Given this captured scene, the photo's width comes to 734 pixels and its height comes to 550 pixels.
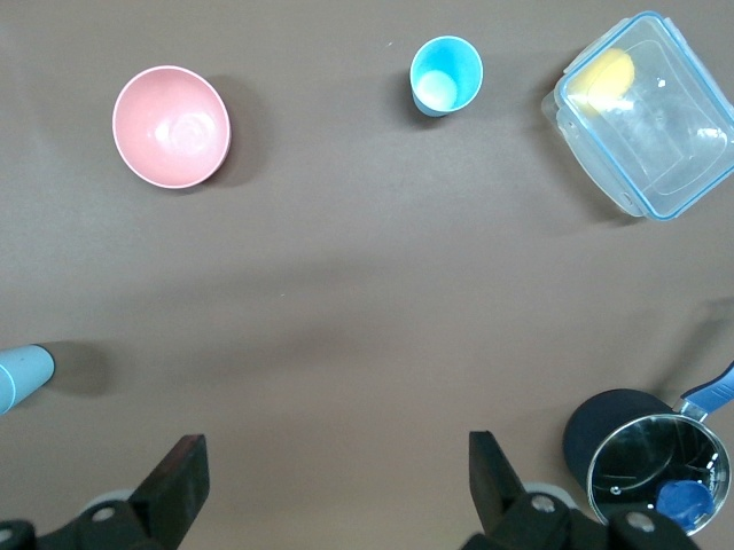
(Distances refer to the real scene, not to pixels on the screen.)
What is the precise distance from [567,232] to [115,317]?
23.90 inches

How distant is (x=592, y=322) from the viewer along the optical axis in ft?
1.922

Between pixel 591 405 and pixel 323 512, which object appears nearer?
pixel 591 405

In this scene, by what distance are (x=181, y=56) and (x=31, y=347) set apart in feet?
1.412

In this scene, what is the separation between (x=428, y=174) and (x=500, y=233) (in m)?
0.119

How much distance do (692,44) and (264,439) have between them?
0.742m

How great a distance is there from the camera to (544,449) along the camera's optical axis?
61.6cm

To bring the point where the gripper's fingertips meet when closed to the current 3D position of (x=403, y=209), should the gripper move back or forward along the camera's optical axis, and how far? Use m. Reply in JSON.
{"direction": "forward", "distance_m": 0.401}

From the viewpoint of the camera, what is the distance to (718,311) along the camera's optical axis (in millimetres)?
581

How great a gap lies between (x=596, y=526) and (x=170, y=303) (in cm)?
58.2

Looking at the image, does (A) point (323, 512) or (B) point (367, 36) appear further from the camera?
(A) point (323, 512)

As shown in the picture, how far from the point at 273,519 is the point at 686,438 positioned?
0.565 m

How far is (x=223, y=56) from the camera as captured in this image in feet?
1.766

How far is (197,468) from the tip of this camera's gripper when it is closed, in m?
0.050

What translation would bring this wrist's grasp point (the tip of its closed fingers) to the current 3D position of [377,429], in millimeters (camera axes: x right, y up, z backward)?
(22, -151, -450)

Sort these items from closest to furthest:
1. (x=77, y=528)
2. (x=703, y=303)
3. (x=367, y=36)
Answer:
(x=77, y=528) < (x=367, y=36) < (x=703, y=303)

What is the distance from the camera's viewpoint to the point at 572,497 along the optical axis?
0.628 m

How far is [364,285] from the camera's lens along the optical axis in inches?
22.88

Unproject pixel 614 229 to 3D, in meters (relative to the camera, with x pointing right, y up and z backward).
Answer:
(0.314, 0.061, -0.566)

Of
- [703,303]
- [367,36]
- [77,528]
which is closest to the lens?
[77,528]

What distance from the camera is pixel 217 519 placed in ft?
2.102

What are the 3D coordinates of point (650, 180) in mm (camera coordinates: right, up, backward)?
(321, 110, -502)

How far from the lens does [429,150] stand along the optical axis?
55.3 cm

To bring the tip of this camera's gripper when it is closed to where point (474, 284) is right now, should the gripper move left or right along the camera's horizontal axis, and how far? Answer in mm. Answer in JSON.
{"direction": "right", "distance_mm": 147}

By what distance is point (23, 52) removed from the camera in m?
0.540

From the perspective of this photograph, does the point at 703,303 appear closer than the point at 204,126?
No

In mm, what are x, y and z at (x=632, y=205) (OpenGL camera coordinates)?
(306, 83, -513)
